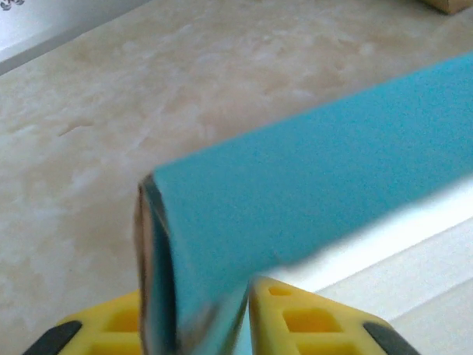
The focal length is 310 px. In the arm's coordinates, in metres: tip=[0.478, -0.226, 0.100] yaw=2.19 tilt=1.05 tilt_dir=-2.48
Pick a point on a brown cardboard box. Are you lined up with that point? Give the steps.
Brown cardboard box: at (451, 1)
Spot straight below the gripper: (231, 329)
Offset right in the image ≈ 0.198 m
Offset up in the image ≈ 0.254 m
Image right, in the arm's axes = (cos(yaw), sin(yaw)) = (cos(2.19), sin(2.19)) = (-0.580, 0.814)
Image up, in the arm's axes = (-sin(yaw), cos(yaw)) = (-0.814, -0.580)
Move = offset right * image right + offset up * image up = 0.198 * (-0.580, 0.814) + 0.254 * (-0.814, -0.580) = (-0.322, 0.014) m
Goal = tip + move = (0.478, -0.226) + (-0.322, 0.014) = (0.156, -0.212) m
Length of the move = sqrt((-0.322)^2 + 0.014^2) = 0.322 m
Lined up (within 0.02 m)? 0.322 >= 0.02, so no
